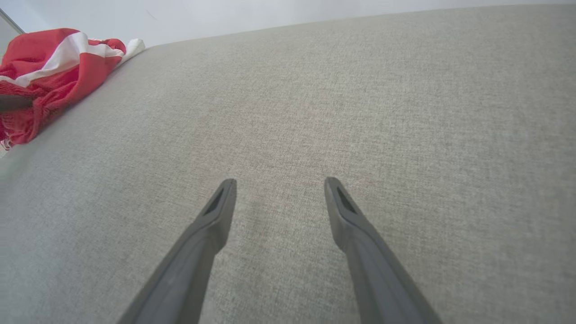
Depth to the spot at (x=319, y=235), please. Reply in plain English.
It's 114 mm away.
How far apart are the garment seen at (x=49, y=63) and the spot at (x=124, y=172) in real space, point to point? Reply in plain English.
roughly 296 mm
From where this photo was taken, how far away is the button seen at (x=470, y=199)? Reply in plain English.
I don't see a button.
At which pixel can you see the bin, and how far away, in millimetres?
I can't see the bin here.
